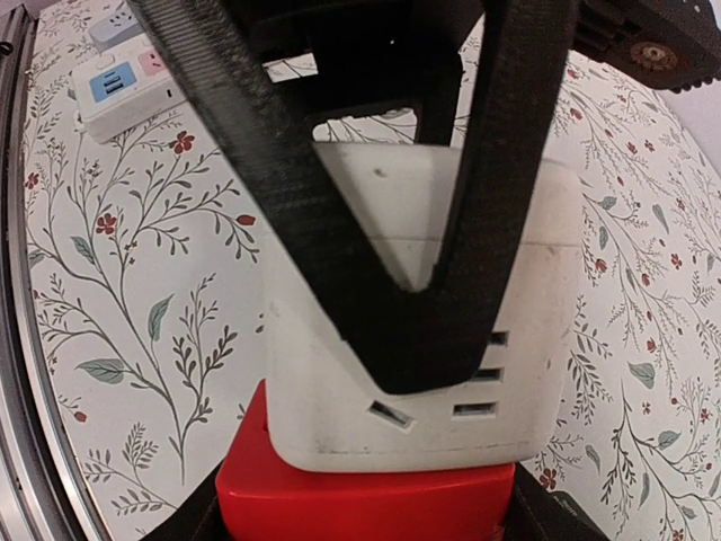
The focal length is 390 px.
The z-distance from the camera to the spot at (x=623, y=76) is 38 cm.
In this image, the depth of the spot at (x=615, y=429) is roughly 21 cm.
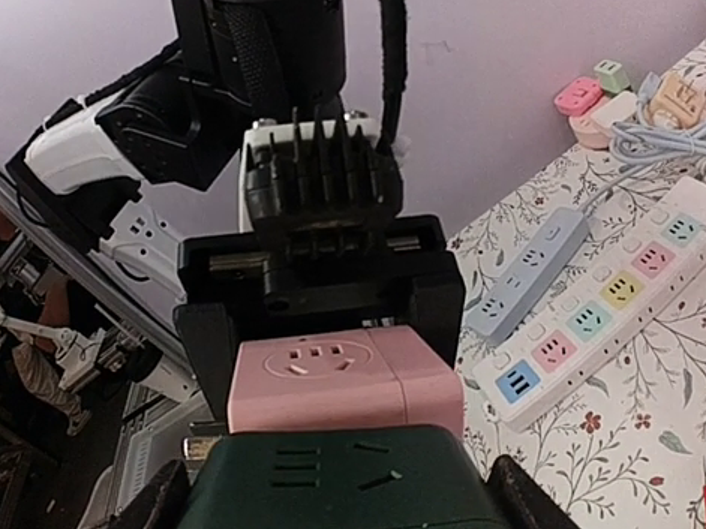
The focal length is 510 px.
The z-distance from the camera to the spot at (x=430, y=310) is 18 cm.
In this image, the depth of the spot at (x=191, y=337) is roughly 17 cm.
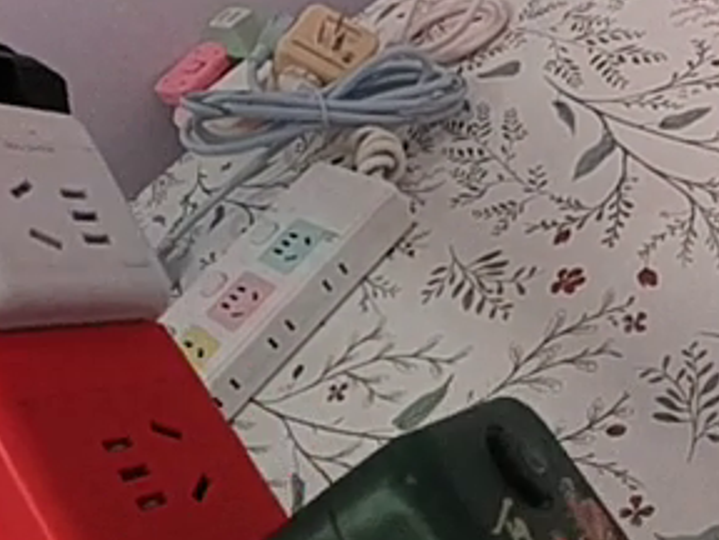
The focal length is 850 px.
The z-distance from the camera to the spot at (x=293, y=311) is 44 cm.
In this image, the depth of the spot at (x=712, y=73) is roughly 45 cm.
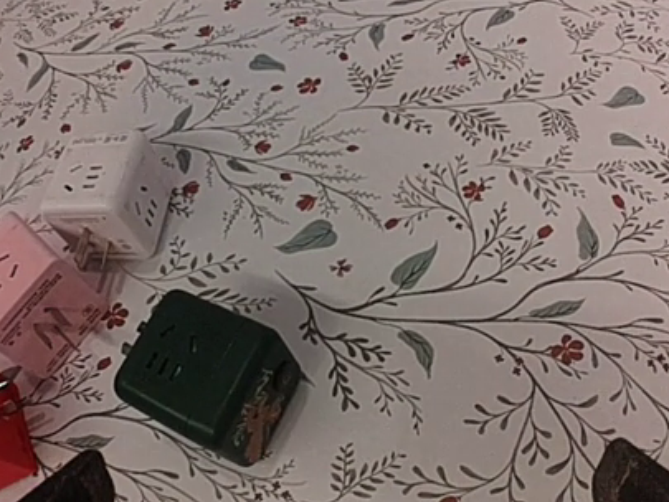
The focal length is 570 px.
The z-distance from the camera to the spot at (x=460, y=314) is 28 cm.
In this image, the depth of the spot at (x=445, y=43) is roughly 38 cm.
